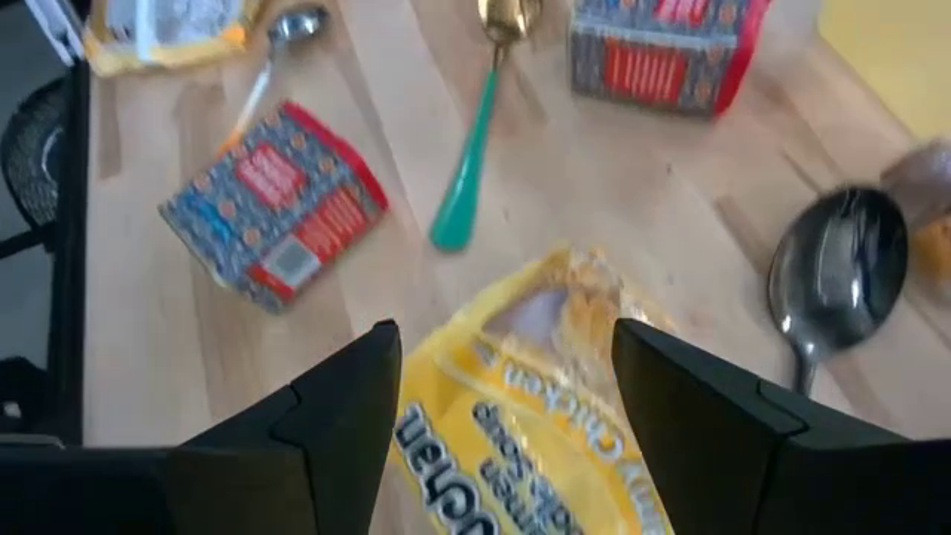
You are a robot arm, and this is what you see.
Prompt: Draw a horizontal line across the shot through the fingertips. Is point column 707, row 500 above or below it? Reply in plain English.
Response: In the shot, point column 707, row 500 is below the fingertips.

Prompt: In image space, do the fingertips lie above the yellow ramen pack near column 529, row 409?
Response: Yes.

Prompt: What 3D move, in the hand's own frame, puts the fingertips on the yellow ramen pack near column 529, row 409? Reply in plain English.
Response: 0.009m right, 0.048m down and 0.041m forward to get there.

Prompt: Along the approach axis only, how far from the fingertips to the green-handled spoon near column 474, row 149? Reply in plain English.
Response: About 0.169m, forward only.

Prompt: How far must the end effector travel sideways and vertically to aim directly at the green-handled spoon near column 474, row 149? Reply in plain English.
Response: Go 0.009m left and 0.022m up.

